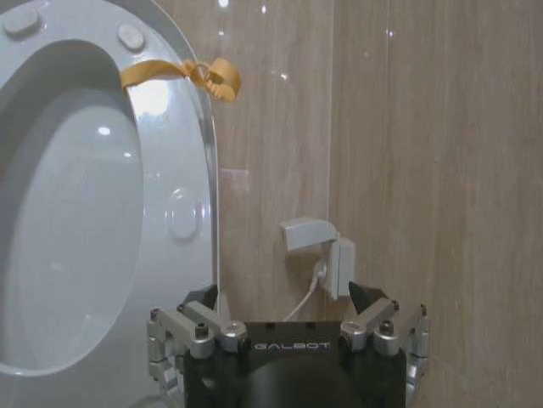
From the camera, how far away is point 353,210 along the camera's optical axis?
614 mm

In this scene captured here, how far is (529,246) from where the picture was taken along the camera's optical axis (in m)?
0.27

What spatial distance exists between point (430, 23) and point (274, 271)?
482 millimetres

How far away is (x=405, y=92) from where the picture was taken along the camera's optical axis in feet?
1.49

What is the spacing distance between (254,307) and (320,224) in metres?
0.25

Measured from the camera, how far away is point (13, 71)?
32.6 centimetres

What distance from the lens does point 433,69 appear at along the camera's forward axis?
0.40 m

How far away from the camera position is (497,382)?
29.9 cm

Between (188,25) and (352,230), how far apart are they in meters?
0.53

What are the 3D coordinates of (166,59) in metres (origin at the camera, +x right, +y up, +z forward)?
(-0.141, 0.146, 0.360)

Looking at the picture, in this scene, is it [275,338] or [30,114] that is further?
[30,114]

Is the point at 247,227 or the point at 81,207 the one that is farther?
the point at 247,227

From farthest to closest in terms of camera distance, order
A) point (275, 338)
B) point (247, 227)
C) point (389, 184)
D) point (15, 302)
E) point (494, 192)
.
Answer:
point (247, 227), point (389, 184), point (15, 302), point (494, 192), point (275, 338)

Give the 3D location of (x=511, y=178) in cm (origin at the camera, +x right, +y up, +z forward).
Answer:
(25.1, 2.4, 29.0)

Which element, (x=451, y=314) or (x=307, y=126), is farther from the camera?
(x=307, y=126)

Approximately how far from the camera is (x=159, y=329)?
139mm

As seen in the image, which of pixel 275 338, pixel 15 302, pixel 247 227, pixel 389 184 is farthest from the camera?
pixel 247 227

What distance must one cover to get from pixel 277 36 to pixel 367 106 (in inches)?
11.63

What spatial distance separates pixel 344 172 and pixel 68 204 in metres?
0.54

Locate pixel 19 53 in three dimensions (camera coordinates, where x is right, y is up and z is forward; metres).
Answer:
(-0.301, 0.138, 0.325)

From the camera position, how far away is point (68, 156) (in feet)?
1.25

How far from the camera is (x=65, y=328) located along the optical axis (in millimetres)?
354

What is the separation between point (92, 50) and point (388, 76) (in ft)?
1.55
